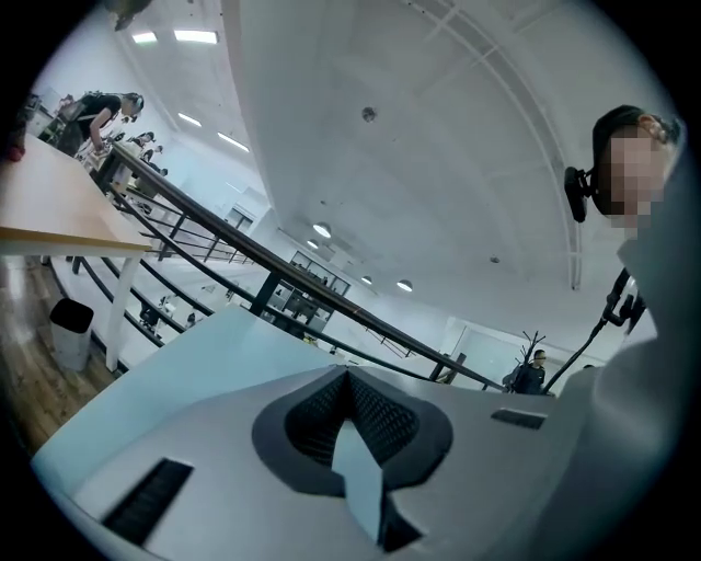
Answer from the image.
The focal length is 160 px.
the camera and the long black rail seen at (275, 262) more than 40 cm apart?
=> yes
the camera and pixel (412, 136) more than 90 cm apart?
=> yes
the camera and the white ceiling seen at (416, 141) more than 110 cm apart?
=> yes
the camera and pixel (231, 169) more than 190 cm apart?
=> yes
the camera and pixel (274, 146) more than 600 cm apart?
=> no
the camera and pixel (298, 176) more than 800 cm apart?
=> no
